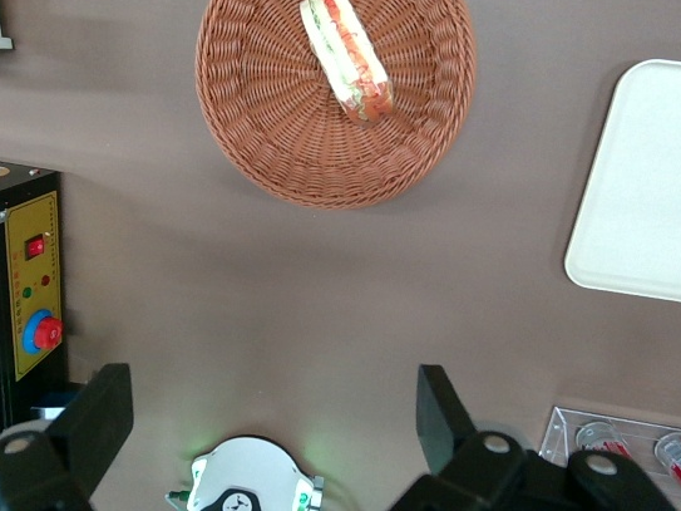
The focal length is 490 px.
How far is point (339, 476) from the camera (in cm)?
72.7
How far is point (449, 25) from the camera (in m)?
0.487
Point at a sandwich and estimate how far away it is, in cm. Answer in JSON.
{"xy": [346, 50], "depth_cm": 44.9}
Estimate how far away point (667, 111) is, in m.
0.528
